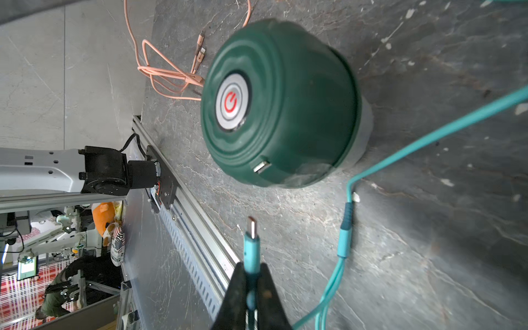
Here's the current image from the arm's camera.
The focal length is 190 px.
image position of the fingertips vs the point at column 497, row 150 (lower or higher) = lower
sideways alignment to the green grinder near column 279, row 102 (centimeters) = right: 1.0
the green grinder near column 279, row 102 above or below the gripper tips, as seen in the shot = above
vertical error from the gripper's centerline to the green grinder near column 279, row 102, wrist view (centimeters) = up: 7.5
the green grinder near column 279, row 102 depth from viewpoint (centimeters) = 7.6
